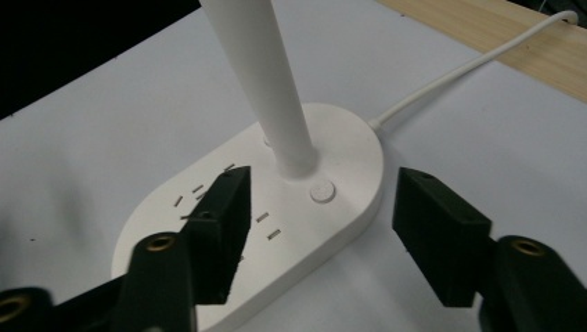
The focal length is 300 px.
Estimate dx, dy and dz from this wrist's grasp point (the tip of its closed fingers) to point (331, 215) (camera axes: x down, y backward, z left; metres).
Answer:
(0.021, -0.054, -0.012)

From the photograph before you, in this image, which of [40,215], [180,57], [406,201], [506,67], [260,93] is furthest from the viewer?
[180,57]

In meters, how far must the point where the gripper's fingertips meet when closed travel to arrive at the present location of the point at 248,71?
0.05

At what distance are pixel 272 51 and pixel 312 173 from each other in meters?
0.09

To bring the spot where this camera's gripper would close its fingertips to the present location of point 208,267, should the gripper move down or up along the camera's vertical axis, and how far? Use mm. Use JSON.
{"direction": "down", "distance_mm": 18}

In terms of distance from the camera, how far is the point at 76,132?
0.30 m

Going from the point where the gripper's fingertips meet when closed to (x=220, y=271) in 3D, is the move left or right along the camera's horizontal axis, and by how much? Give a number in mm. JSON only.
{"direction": "left", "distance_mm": 26}

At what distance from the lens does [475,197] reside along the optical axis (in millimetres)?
184

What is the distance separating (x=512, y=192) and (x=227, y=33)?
0.18 m

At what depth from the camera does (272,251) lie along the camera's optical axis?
0.533ft

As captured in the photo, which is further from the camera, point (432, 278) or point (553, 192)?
point (553, 192)

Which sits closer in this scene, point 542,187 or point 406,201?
point 406,201

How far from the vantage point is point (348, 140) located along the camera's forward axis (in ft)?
0.62

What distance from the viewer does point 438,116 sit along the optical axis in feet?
0.72

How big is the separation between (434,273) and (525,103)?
193mm

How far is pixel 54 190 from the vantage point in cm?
26.8

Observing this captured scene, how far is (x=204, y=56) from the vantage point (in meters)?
0.32

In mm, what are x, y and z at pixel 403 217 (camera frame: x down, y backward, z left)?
(17, -100, -37)

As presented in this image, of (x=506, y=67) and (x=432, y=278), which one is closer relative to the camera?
(x=432, y=278)

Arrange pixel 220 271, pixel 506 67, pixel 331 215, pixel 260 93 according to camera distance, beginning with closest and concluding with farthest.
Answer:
1. pixel 220 271
2. pixel 260 93
3. pixel 331 215
4. pixel 506 67

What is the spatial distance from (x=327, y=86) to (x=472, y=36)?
13.2 centimetres

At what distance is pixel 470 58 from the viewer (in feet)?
0.79

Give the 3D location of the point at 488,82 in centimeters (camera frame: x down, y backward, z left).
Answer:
(-6.3, -22.5, -14.7)

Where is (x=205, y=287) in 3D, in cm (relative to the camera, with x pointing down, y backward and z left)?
(2.9, -7.3, 2.1)

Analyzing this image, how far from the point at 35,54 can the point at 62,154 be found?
7.94 inches

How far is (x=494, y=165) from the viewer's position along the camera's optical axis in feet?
0.63

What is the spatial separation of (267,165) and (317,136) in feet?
0.12
